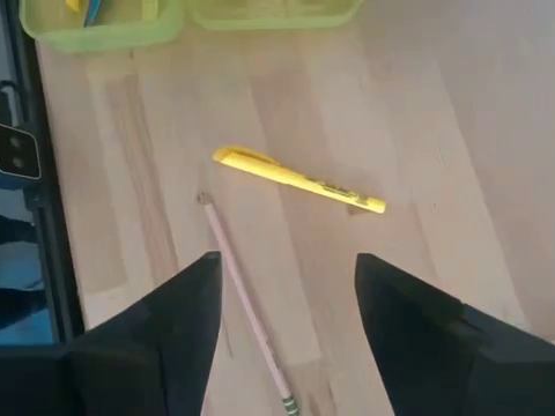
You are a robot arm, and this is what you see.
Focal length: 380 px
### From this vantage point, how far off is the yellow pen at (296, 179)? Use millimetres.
Roughly 283 millimeters from the viewpoint.

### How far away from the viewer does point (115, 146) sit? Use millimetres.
That's 312 millimeters.

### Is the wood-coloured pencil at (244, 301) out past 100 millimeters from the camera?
yes

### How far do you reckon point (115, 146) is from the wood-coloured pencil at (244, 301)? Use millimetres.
About 171 millimeters apart.

